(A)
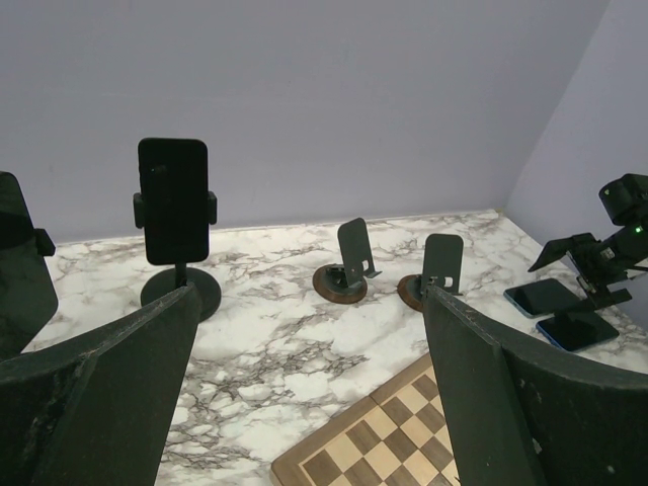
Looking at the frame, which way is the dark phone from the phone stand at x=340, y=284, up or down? up
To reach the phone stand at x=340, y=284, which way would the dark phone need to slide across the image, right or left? right
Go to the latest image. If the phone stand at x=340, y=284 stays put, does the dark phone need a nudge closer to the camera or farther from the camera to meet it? farther
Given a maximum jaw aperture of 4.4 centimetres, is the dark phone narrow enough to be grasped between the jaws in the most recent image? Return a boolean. false
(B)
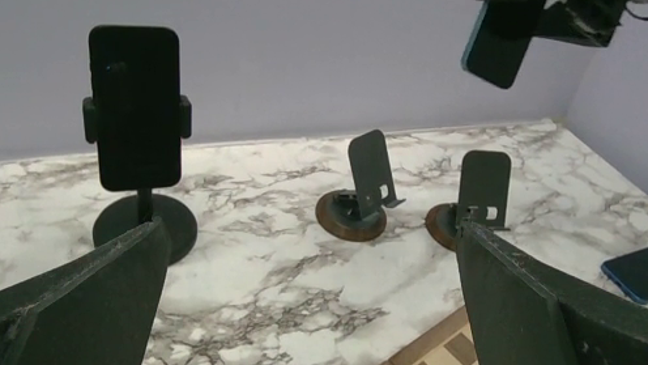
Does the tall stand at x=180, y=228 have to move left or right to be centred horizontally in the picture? right
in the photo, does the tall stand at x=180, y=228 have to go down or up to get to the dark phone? up
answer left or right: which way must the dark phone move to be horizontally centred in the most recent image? right
